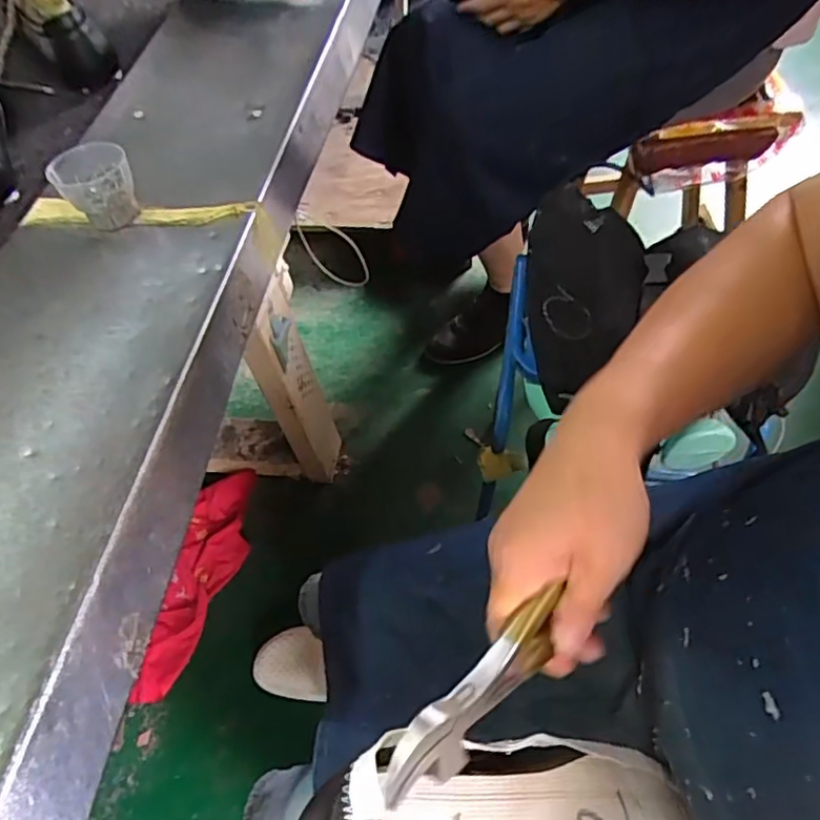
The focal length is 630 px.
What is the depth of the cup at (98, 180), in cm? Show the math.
Opposite edges: (46, 179), (133, 180)
Real span ≈ 7.5 cm
Span in pixels = √((133 - 46)² + (180 - 179)²) = 87 px
Depth = focal length · real span / span in pixels = 630 · 7.5 / 87 = 54.3 cm
